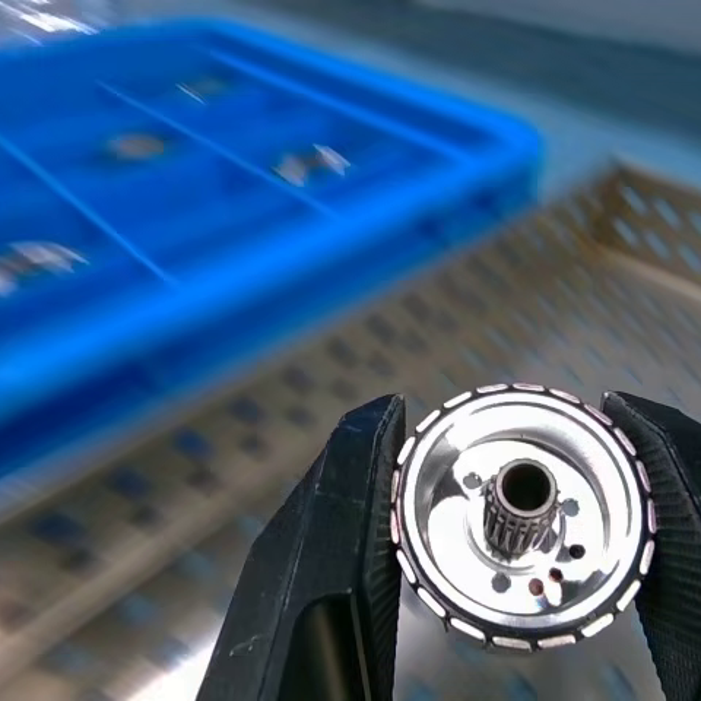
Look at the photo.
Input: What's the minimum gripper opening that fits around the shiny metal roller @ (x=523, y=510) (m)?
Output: ~0.035 meters
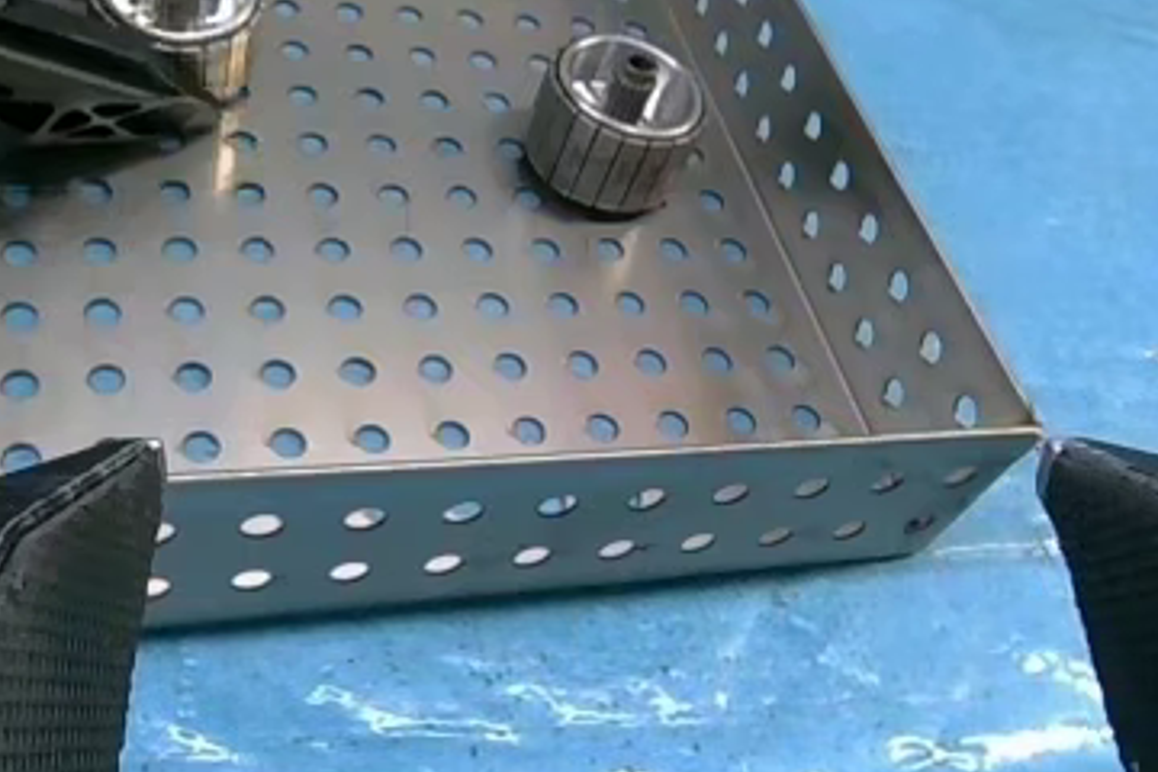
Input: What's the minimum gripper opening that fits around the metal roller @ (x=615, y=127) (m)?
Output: ~0.033 meters
